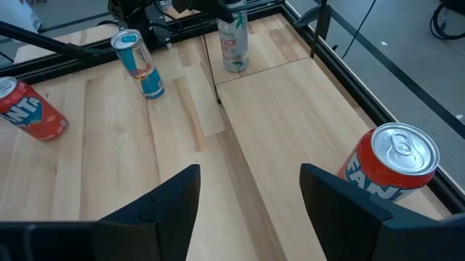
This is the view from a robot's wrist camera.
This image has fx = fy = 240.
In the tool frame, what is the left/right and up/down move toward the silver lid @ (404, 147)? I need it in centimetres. 14.6 cm right, then 3.2 cm down.
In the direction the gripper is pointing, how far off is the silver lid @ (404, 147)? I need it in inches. ~3.8 in.
